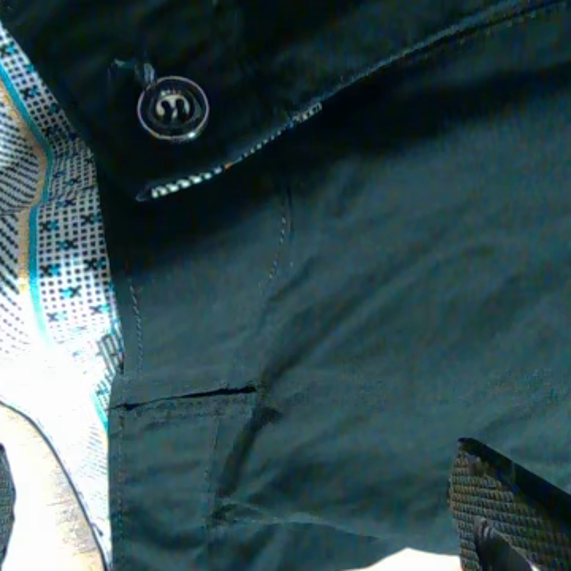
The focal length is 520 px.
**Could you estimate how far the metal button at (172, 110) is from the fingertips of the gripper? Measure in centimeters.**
approx. 8.2 cm

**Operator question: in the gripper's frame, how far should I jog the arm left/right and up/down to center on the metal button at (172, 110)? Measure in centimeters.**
left: 1.4 cm, then up: 5.6 cm

